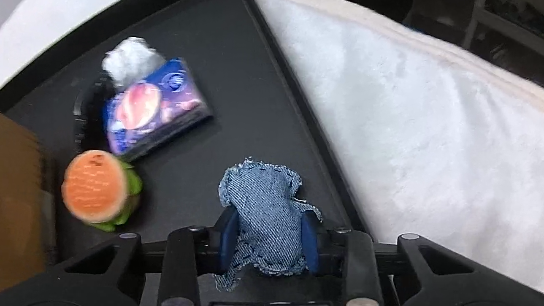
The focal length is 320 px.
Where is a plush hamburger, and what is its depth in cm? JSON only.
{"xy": [100, 193], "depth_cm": 16.8}
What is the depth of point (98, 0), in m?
0.327
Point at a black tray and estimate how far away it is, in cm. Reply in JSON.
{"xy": [227, 44], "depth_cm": 22.8}
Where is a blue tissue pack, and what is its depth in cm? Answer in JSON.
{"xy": [155, 110], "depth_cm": 19.1}
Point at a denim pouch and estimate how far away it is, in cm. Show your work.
Location: (263, 212)
Edge pixels: (267, 275), (271, 164)
Apparent size = √((271 − 267)² + (275 − 164)²) = 111 px
True size ≈ 5.4 cm
Depth = focal length × true size / apparent size = 320 × 5.4 / 111 = 15.6 cm
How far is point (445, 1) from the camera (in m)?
0.485
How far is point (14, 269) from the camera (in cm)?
13.7
